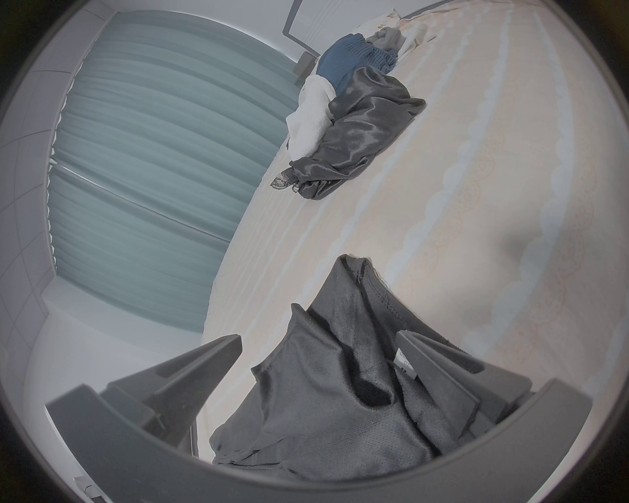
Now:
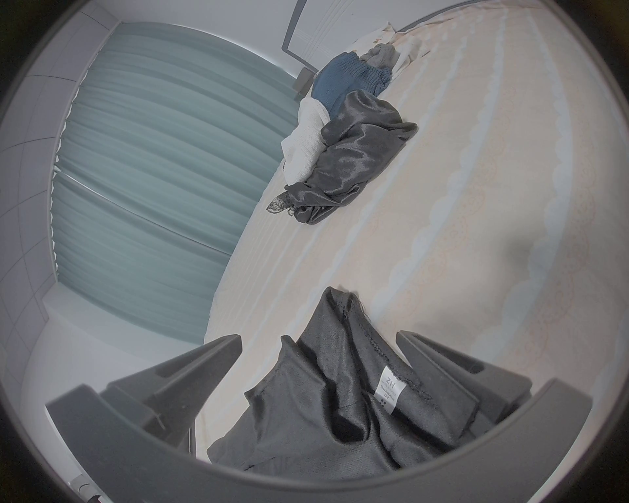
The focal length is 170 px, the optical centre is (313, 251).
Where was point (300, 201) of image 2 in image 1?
[307, 175]
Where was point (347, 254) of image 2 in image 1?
[357, 224]
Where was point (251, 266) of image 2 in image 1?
[251, 248]
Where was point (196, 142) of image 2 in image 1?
[193, 128]
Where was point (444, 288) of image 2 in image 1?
[461, 248]
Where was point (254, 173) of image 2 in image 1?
[253, 158]
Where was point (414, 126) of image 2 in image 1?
[422, 102]
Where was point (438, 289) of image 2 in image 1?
[455, 249]
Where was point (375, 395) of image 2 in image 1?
[395, 361]
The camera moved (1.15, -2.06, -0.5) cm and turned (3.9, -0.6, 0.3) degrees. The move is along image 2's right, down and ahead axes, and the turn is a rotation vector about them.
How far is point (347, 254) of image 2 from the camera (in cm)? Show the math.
Same point in image 1: (357, 224)
Lens distortion: small
Without the rotation = (357, 224) rotated by (-3.9, 0.6, -0.3) degrees = (358, 235)
Shift in y = 235 - 254 = -19 px
Pixels from centre = 235 - 251 = -16 px
Depth = (focal length × move down - pixels from centre × move ahead) / shift = (170 × (-2.06) - (-16) × (-0.5)) / (-19) = (-350.2 - 8) / (-19) = -358.2 / (-19) = 18.9 cm
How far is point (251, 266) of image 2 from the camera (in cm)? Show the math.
Same point in image 1: (251, 248)
Lens distortion: small
Without the rotation = (251, 248) rotated by (-3.9, 0.6, -0.3) degrees = (253, 260)
Shift in y = 260 - 266 = -6 px, too small to triangulate
Depth by eye ≈ 54.3 cm
